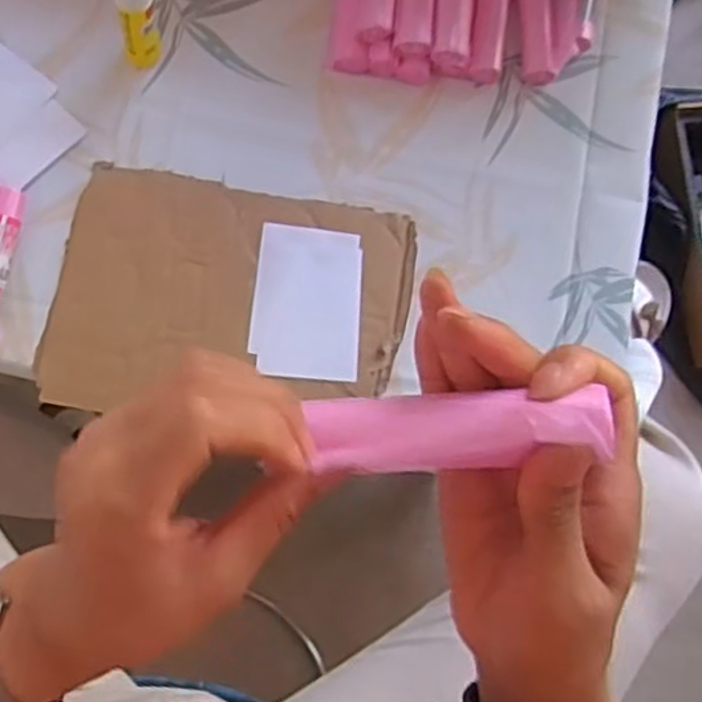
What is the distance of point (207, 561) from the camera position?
10.86 inches

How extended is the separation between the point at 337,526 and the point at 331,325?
0.48 meters

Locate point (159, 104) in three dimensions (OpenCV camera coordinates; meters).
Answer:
(-0.161, -0.208, 0.665)

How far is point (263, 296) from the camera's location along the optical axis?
2.118 ft

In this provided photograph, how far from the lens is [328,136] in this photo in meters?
0.69

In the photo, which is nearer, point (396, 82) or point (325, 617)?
point (396, 82)

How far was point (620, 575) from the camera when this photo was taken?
309mm

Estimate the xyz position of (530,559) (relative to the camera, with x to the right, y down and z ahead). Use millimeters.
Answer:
(62, 73, 298)

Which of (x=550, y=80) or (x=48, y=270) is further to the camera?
(x=550, y=80)

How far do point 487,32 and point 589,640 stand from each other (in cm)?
54.9

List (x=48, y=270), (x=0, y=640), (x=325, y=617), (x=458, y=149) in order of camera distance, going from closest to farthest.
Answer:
(x=0, y=640) < (x=48, y=270) < (x=458, y=149) < (x=325, y=617)

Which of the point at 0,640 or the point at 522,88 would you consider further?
the point at 522,88

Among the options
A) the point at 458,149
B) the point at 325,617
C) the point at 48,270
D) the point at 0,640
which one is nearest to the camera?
the point at 0,640

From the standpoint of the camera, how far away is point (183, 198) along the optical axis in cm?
65.2

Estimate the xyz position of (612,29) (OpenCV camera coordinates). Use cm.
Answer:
(22.6, -28.2, 73.6)

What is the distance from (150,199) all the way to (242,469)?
0.55 m

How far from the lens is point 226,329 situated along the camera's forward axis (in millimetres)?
640

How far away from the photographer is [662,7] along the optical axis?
29.72 inches

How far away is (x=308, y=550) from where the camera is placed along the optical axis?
1.07m

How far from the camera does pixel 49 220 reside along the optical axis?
631 mm

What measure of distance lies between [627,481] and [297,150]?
457 mm

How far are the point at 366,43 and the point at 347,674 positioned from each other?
0.50 meters

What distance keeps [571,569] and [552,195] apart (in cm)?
46.8
